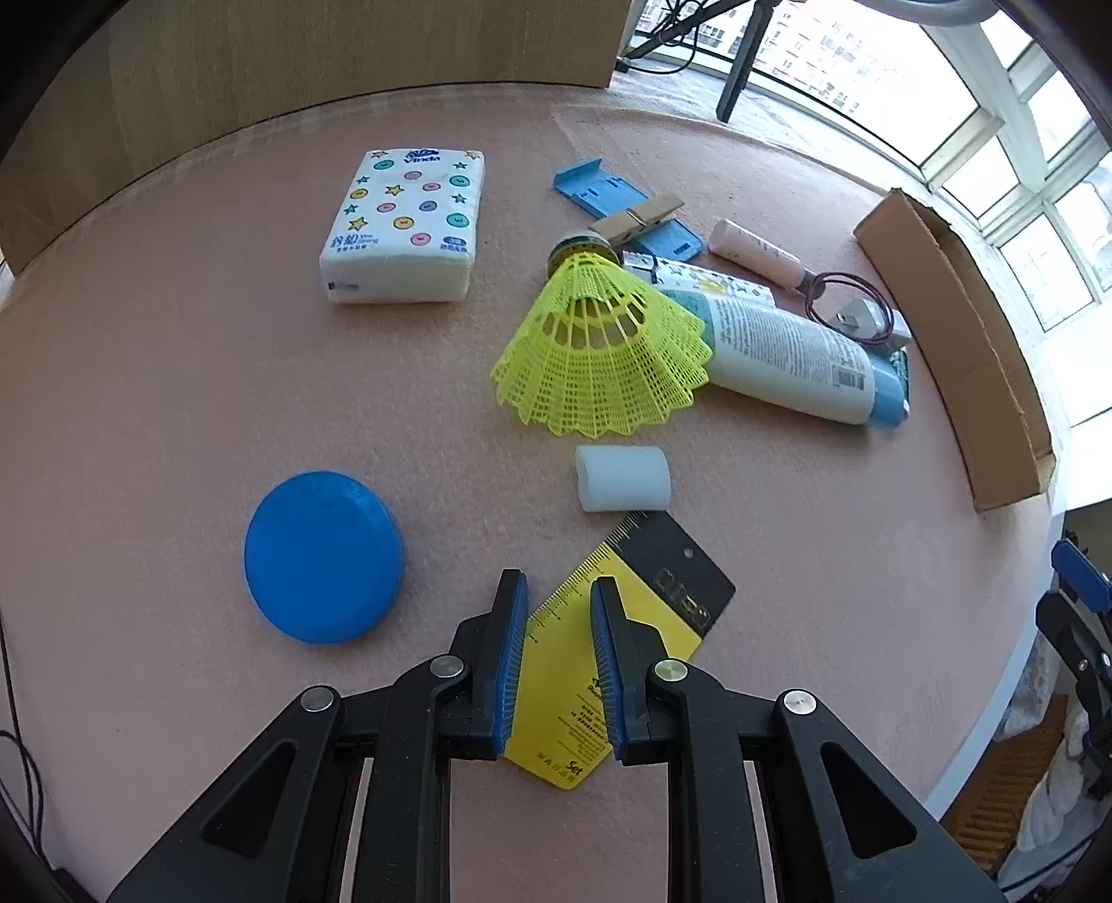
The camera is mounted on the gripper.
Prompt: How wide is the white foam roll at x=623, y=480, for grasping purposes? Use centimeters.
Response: 2.1

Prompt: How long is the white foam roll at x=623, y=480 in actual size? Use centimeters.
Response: 3.1

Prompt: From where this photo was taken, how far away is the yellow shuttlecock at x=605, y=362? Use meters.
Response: 0.147

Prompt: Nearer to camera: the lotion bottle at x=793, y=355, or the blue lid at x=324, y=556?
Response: blue lid

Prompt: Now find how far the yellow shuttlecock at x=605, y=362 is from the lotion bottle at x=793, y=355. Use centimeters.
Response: 7.8

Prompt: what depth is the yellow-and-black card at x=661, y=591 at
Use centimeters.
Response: 13.4

